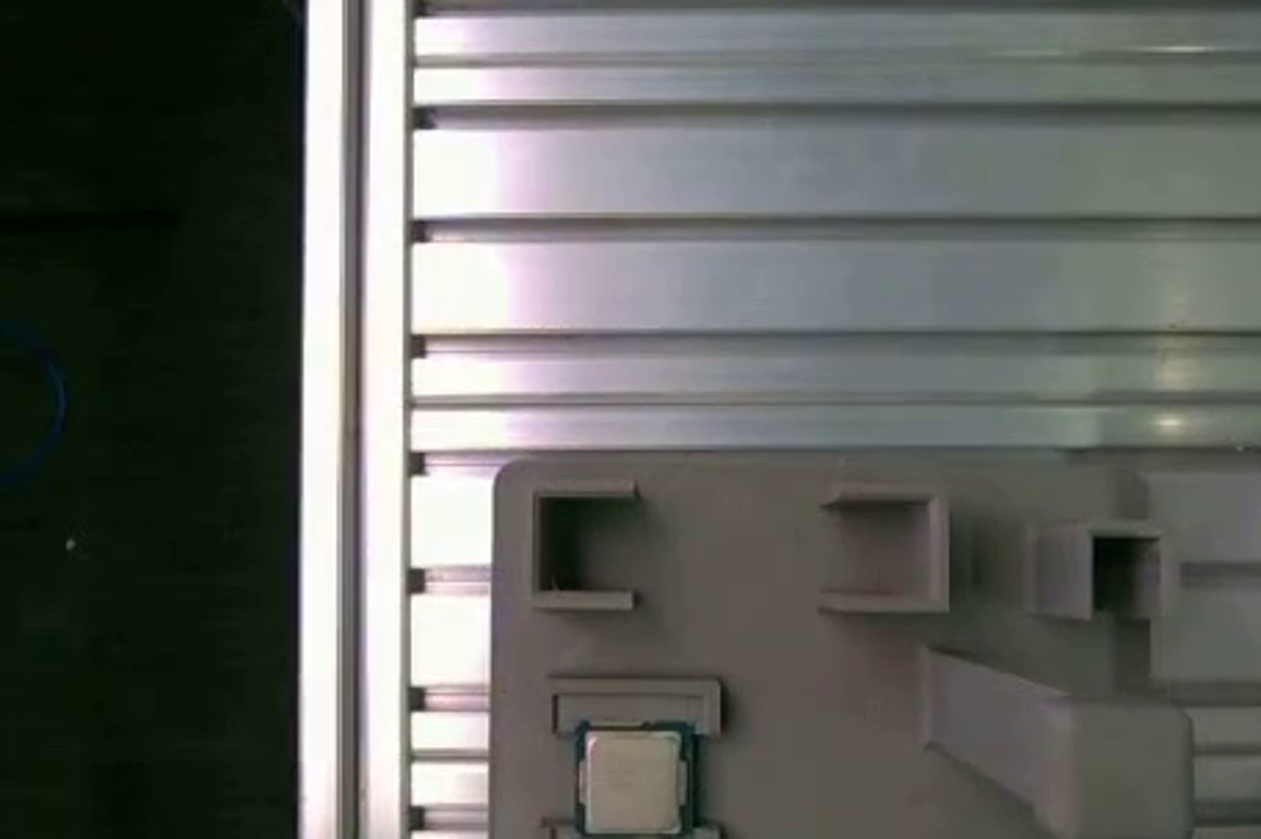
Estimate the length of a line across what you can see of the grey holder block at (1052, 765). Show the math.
Actual size ≈ 2.8 cm
Edges: (1040, 824), (1068, 697)
Size in pixels = sqrt((1068 - 1040)^2 + (824 - 697)^2) = 130 px
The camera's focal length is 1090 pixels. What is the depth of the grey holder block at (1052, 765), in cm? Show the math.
Distance from the camera = focal length * actual size / size in pixels = 1090 * 2.8 / 130 = 23.5 cm
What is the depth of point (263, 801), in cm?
120.8
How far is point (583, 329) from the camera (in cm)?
37.3
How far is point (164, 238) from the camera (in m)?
1.242
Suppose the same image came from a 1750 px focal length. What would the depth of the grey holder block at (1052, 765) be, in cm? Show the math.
Distance from the camera = focal length * actual size / size in pixels = 1750 * 2.8 / 130 = 37.7 cm
